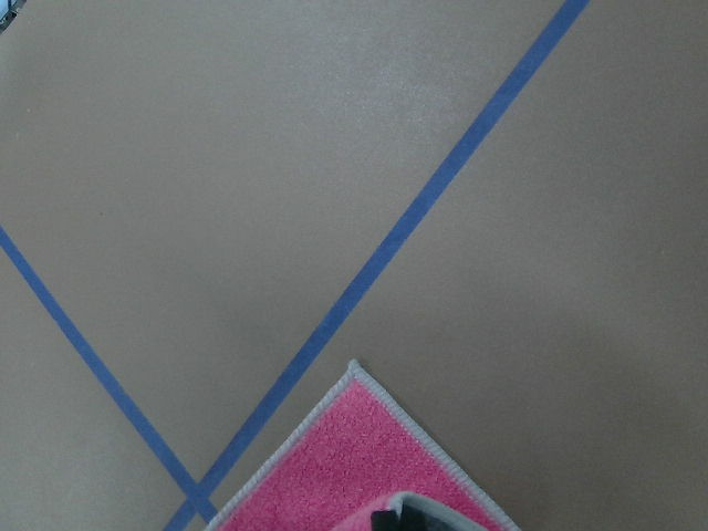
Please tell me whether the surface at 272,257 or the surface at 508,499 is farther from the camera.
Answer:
The surface at 272,257.
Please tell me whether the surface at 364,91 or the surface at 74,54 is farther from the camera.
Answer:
The surface at 74,54.
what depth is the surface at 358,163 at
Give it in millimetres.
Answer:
Approximately 286 mm.
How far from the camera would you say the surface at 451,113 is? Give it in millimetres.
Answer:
Approximately 269 mm.
